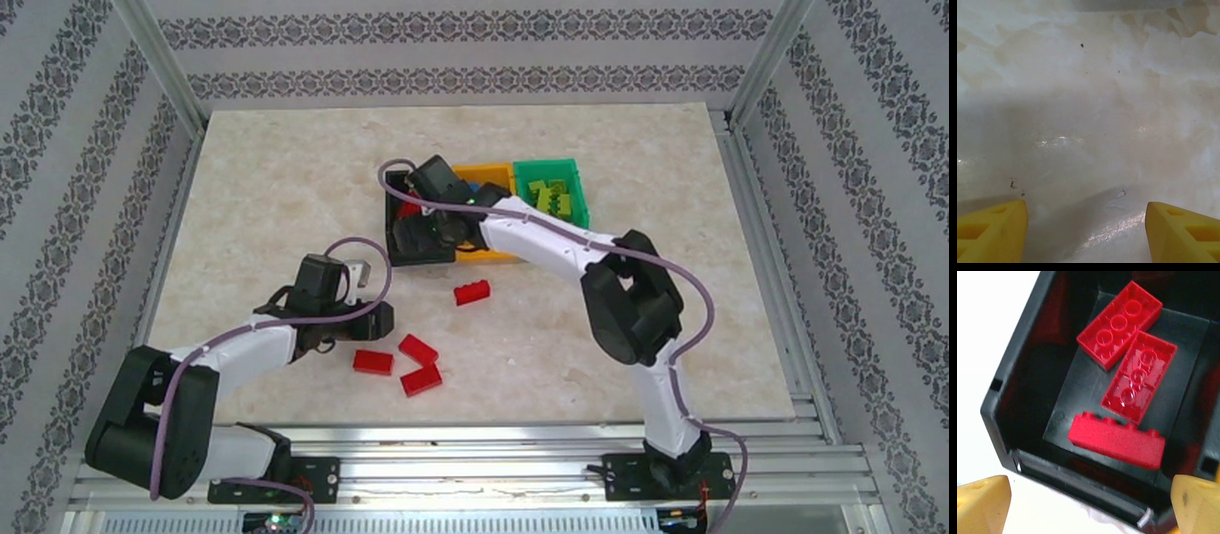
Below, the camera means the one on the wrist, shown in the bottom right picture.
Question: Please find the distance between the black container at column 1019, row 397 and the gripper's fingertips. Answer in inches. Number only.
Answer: 2.8

